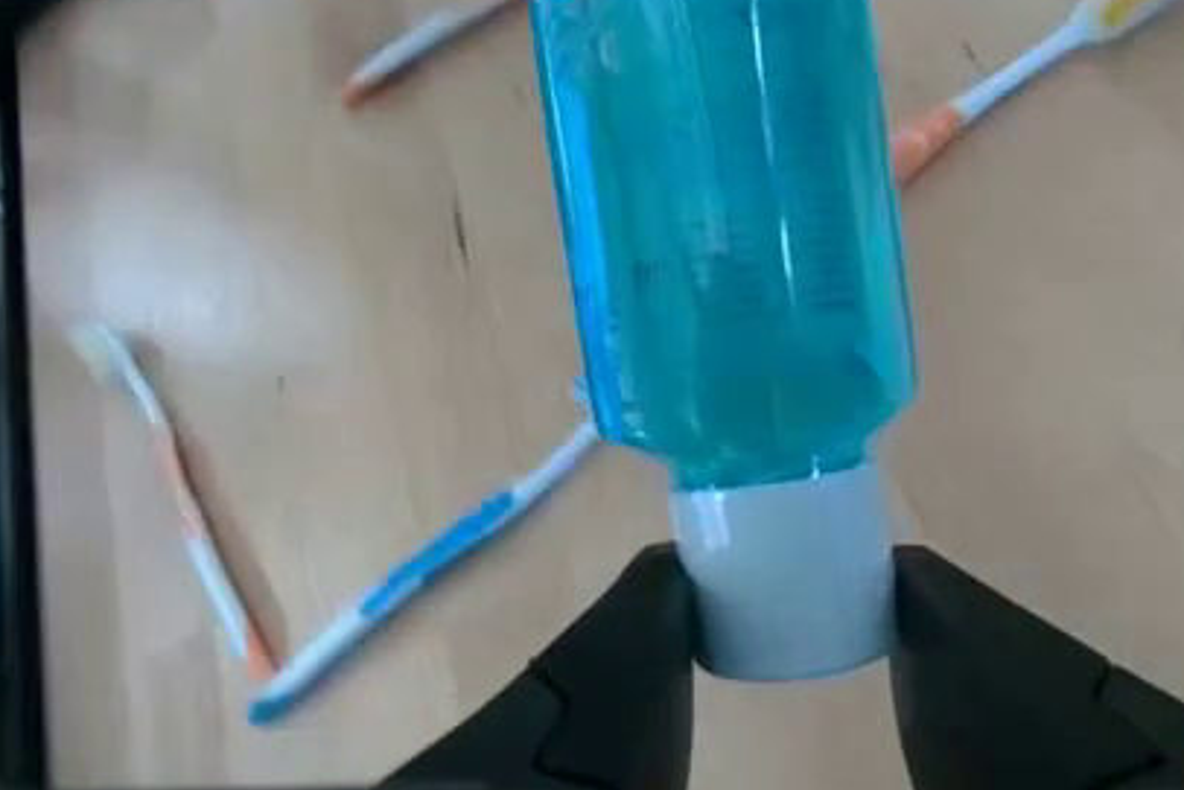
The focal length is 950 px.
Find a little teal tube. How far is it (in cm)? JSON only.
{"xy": [704, 45], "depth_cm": 8.6}
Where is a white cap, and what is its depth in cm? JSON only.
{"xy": [783, 546], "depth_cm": 9.0}
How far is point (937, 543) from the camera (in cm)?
22.2
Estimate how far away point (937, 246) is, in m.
0.240
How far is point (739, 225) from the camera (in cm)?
8.7
